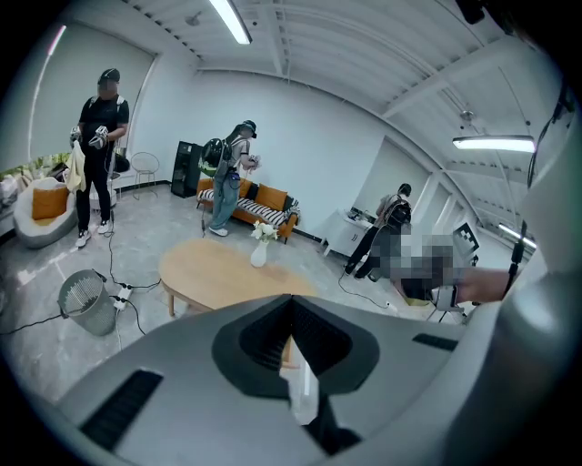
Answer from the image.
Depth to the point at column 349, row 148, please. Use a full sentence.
The point at column 349, row 148 is at a depth of 2.19 meters.
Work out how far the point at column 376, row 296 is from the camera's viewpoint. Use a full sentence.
The distance from the camera to the point at column 376, row 296 is 1.83 meters.
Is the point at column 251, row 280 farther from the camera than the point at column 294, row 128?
nope
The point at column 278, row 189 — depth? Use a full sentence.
The distance from the camera to the point at column 278, row 189 is 2.54 meters.
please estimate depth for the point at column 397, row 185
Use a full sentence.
The camera sees the point at column 397, row 185 at a depth of 2.41 meters.
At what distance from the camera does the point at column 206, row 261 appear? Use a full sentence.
The camera sees the point at column 206, row 261 at a depth of 0.76 meters.
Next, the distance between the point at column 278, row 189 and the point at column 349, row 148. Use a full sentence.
Going straight from the point at column 278, row 189 to the point at column 349, row 148 covers 1.53 meters.
